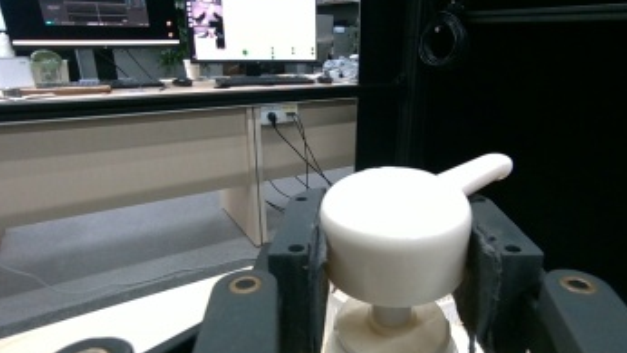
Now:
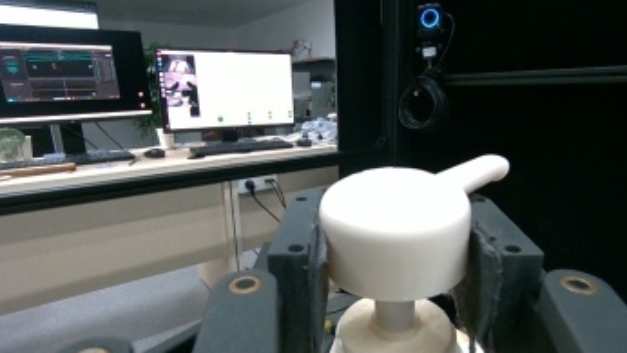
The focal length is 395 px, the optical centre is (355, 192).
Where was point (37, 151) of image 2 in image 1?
[73, 75]
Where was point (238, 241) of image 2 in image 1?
[259, 171]
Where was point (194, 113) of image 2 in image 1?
[220, 44]
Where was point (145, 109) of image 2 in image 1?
[173, 39]
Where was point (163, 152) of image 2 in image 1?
[190, 82]
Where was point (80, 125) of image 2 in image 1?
[112, 52]
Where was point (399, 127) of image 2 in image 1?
[419, 64]
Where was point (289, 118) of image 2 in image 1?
[311, 55]
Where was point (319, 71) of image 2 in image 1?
[343, 16]
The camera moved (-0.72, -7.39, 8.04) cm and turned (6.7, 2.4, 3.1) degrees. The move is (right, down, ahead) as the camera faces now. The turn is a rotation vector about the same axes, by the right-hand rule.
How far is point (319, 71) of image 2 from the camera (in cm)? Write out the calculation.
Same point in image 1: (343, 16)
Lens distortion: small
Without the rotation = (343, 16) rotated by (-6.7, -2.4, -3.1) degrees = (319, 70)
Parallax in y = 70 − 71 = -1 px, too small to triangulate
Depth ≈ 531.1 cm
